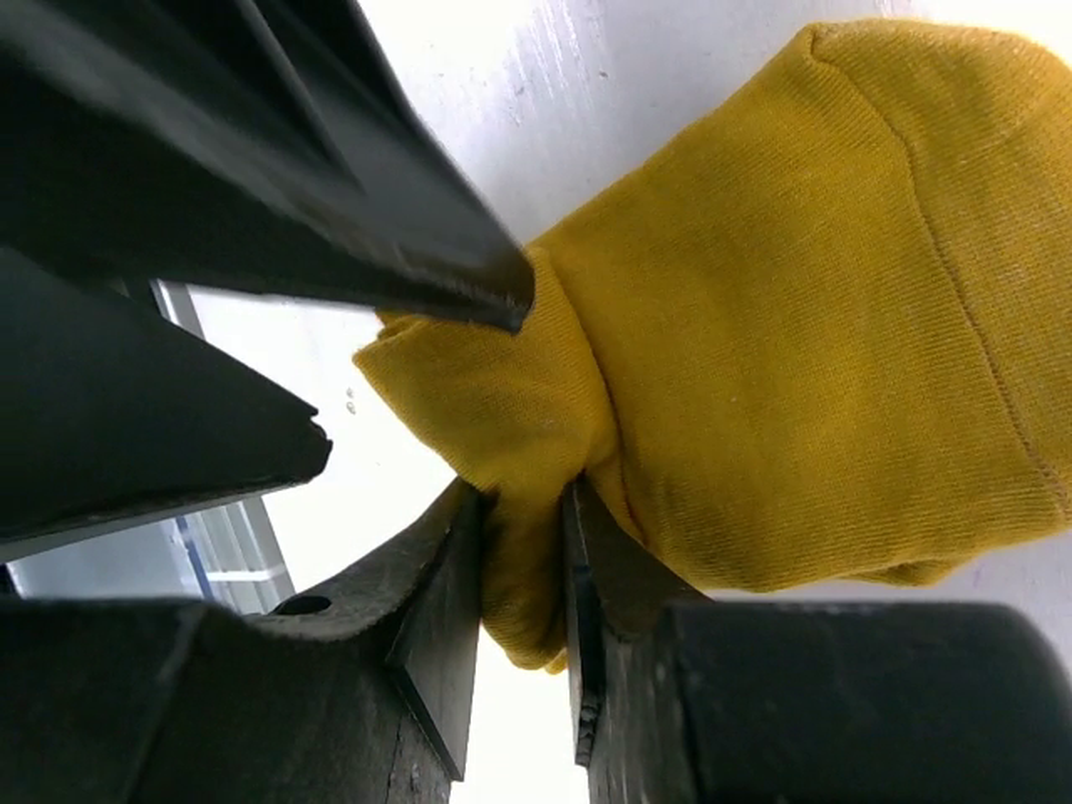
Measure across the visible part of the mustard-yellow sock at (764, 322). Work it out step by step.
Physical size: about 8.6 cm
Endpoints: (675, 137), (891, 582)
Apparent size = sqrt((891 - 675)^2 + (582 - 137)^2) = 495 px
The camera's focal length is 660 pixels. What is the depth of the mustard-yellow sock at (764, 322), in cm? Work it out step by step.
Distance = focal length * physical size / apparent size = 660 * 8.6 / 495 = 11.5 cm
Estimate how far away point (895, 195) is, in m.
0.095
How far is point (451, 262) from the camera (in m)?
0.067
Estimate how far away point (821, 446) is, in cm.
11.1
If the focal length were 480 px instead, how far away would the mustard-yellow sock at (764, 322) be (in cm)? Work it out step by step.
Distance = focal length * physical size / apparent size = 480 * 8.6 / 495 = 8.3 cm
